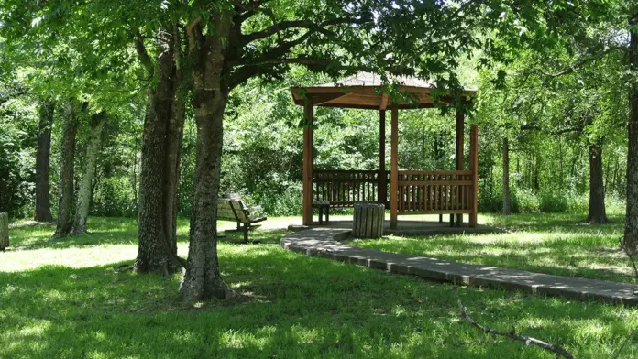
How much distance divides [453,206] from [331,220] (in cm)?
406

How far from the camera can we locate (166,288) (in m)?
7.69

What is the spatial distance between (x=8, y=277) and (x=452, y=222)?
35.6 ft

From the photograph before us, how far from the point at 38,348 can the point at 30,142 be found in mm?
22698

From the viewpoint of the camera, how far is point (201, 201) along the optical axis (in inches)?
271

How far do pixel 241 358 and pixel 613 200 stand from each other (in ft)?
90.3

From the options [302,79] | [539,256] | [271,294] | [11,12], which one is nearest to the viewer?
[11,12]

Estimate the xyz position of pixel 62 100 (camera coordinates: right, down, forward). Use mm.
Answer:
(-6883, -2130, 15711)

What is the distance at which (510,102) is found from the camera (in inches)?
540

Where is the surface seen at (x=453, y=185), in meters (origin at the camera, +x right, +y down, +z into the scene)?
(3.53, 0.16, 15.38)

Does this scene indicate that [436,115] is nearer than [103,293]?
No

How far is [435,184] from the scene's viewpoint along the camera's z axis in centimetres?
1521

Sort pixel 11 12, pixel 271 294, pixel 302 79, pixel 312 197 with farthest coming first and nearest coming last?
1. pixel 302 79
2. pixel 312 197
3. pixel 271 294
4. pixel 11 12

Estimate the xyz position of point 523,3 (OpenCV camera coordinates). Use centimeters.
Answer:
(202, -174, 575)

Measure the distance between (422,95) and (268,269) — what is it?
22.7 feet

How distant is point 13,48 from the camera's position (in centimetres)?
681

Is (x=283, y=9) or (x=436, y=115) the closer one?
(x=283, y=9)

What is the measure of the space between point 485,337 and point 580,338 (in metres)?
0.78

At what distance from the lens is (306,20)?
731cm

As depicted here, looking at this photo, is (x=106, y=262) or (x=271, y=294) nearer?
(x=271, y=294)

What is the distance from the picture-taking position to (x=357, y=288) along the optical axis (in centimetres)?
763

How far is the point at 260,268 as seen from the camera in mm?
9289

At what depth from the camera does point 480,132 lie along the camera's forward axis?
23141 millimetres
